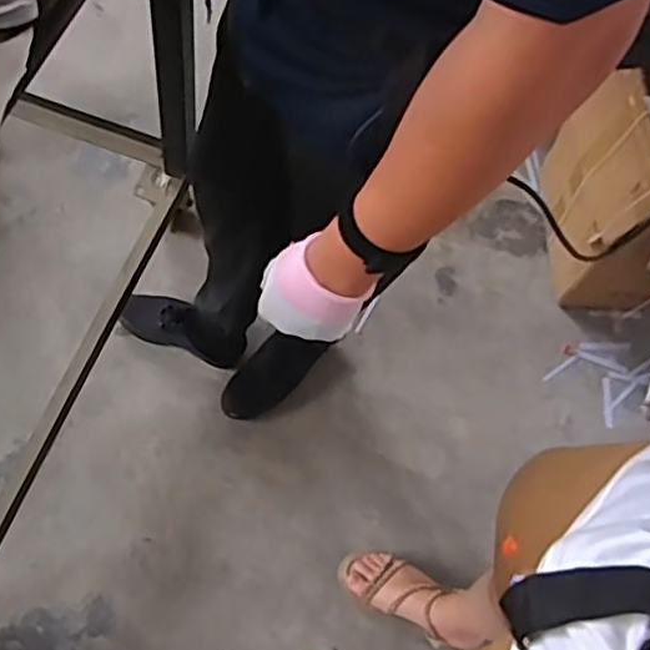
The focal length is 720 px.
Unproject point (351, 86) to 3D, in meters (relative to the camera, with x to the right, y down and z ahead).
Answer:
(0.018, -0.195, 0.615)

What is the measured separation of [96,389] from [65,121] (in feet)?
1.84

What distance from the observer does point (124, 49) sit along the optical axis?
1941 mm

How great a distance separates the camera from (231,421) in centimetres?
144.5

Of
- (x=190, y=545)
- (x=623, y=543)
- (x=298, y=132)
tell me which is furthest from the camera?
(x=190, y=545)

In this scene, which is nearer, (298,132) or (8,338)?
(298,132)

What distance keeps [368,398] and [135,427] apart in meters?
0.49

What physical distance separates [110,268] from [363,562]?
2.803 feet

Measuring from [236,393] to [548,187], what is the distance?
790 mm

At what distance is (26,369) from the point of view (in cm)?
146.2

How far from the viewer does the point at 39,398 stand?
143.5cm

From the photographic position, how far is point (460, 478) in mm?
1486

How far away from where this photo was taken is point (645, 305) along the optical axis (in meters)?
1.66

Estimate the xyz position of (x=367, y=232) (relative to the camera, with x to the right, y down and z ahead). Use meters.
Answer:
(0.028, -0.066, 0.536)

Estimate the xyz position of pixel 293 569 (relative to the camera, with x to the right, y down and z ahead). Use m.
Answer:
(-0.061, 0.462, 1.331)

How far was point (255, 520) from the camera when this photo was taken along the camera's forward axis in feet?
4.51

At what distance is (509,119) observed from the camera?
0.42 m

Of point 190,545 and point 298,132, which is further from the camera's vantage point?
point 190,545

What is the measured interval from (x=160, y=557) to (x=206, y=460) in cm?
20.9

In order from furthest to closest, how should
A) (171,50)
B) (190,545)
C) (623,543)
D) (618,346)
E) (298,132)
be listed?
(618,346)
(190,545)
(171,50)
(298,132)
(623,543)

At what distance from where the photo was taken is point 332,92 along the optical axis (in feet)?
2.07

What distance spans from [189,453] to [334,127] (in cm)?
91.8
